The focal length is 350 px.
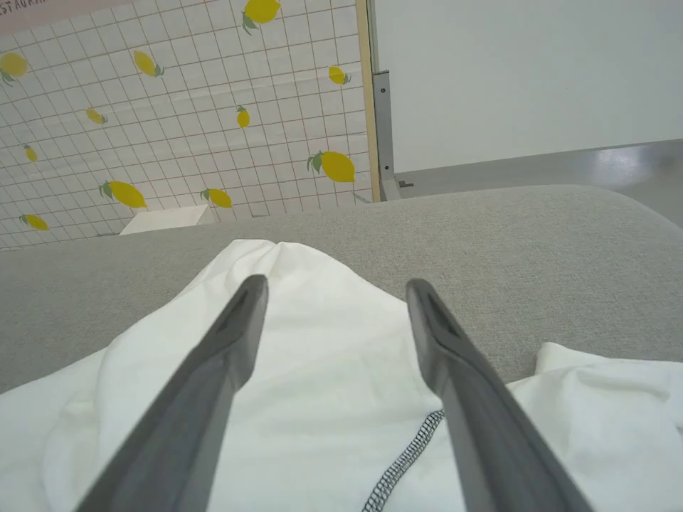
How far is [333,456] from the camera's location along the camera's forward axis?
194 mm

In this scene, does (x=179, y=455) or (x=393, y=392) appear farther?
(x=393, y=392)

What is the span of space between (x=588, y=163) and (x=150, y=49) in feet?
4.162

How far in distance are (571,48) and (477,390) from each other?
3.649ft

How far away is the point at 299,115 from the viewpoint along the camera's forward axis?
805 millimetres

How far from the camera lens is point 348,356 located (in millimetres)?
234

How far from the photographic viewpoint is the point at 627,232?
0.345 meters

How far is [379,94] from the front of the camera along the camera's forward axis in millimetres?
913

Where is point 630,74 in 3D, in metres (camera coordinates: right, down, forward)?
(0.752, -0.473, 0.908)

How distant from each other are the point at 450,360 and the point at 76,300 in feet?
1.255

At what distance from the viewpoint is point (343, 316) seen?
0.858 feet

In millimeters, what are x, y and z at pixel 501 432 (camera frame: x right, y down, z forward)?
(29, 32, 63)

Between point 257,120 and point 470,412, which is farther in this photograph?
point 257,120

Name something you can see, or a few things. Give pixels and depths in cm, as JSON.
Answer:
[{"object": "garment", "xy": [324, 385], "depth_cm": 22.3}]

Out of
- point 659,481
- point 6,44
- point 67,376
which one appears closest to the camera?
point 659,481

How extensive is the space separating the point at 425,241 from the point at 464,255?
41 mm

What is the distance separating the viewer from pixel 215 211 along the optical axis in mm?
969

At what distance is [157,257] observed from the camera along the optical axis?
1.229 feet
